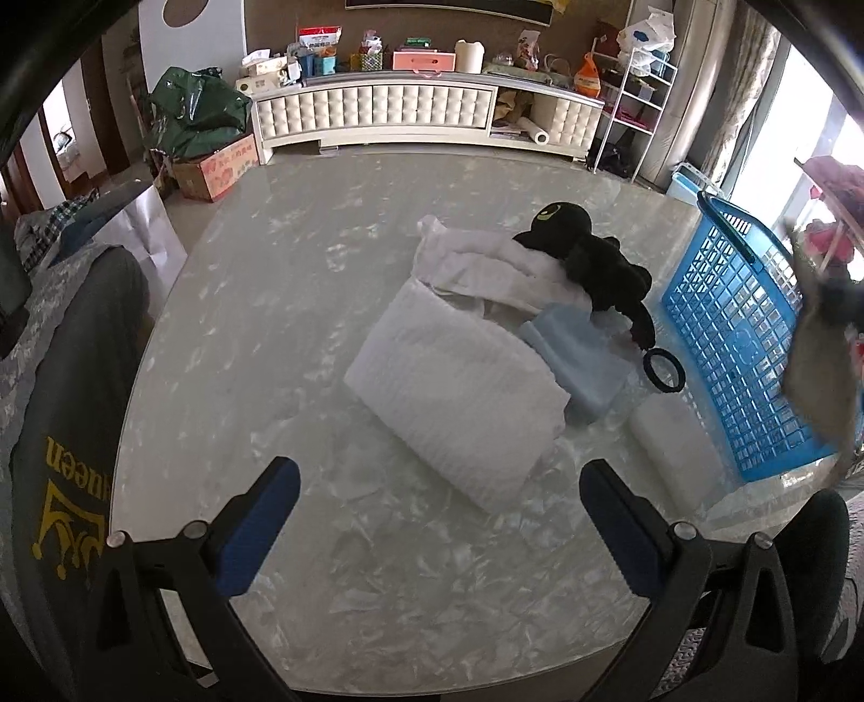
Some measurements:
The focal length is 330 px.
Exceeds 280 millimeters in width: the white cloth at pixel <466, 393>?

No.

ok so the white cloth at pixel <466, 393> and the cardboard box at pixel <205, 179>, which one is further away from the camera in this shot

I think the cardboard box.

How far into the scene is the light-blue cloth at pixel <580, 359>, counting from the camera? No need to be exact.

Estimated at 232 millimeters.

